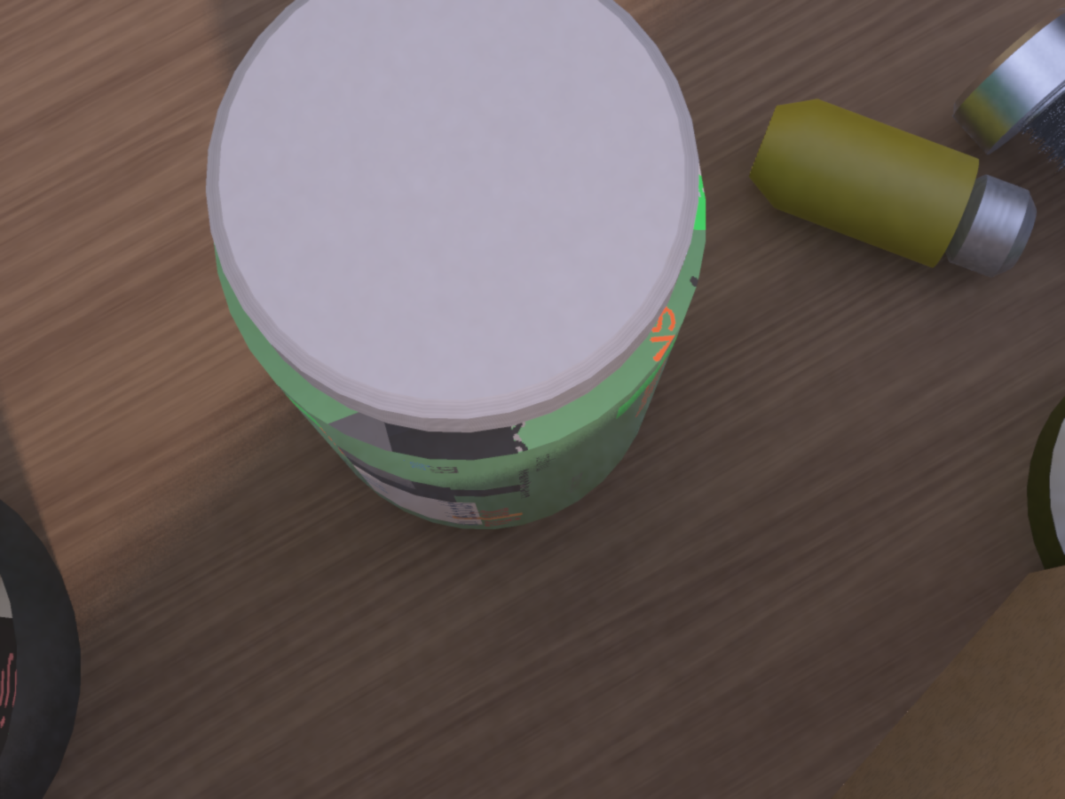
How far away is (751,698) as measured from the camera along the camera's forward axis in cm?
31.6

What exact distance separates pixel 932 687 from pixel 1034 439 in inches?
2.12

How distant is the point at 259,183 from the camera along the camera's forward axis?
7.97 inches

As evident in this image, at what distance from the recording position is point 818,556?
320mm

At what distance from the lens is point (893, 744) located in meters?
0.30

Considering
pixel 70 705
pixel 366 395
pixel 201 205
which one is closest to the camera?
pixel 366 395

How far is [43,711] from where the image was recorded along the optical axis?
294 mm

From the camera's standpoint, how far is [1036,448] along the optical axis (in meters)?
0.32

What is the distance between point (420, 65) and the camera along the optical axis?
8.07 inches

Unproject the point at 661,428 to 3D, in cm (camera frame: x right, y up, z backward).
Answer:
(2.6, -0.6, -32.5)

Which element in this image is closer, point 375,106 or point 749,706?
point 375,106

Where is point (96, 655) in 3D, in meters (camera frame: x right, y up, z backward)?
(-0.085, -0.050, -0.317)

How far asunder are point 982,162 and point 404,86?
169mm

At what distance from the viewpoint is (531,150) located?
20.3cm

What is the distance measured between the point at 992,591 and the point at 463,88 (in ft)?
0.56

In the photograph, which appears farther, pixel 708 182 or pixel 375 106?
pixel 708 182

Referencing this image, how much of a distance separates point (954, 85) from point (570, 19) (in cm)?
15.5
